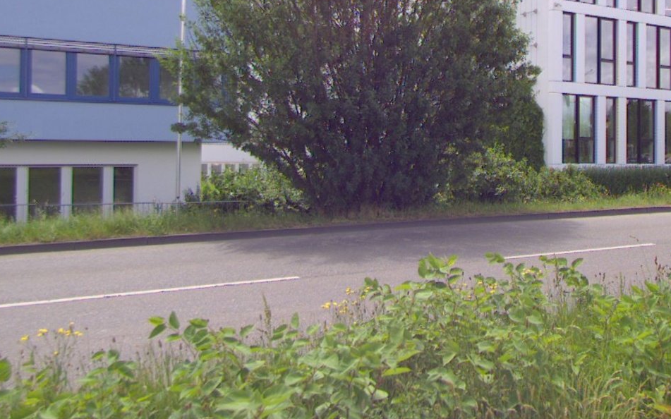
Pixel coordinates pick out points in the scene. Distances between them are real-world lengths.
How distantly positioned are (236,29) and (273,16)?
72cm

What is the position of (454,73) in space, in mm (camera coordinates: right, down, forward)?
(2337, -2574, 13323)

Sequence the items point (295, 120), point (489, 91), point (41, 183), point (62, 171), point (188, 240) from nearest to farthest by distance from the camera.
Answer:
point (188, 240), point (295, 120), point (489, 91), point (62, 171), point (41, 183)

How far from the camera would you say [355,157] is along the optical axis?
1270 centimetres

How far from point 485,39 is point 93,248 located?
8.92 m

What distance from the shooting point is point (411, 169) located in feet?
45.0

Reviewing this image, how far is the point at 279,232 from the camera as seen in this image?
11.3 m

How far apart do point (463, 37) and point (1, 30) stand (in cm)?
1449

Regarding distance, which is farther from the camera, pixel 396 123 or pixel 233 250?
pixel 396 123

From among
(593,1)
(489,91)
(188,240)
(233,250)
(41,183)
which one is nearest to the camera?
(233,250)

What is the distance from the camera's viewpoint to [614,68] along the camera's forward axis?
1225 inches

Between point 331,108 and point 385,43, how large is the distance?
5.90 ft

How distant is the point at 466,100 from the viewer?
13641mm

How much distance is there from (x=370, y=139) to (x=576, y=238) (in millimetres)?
4795

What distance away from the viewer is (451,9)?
42.2ft

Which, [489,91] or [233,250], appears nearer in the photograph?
[233,250]

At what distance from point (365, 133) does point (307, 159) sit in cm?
120

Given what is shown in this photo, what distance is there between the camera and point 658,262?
861 cm

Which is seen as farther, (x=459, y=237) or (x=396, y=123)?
(x=396, y=123)

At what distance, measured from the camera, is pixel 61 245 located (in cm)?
1017

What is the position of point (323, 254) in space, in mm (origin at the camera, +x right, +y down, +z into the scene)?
(-141, 556, 9250)

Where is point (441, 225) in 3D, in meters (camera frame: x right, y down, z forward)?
(1.88, 0.26, 12.21)

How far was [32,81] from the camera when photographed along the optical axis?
847 inches
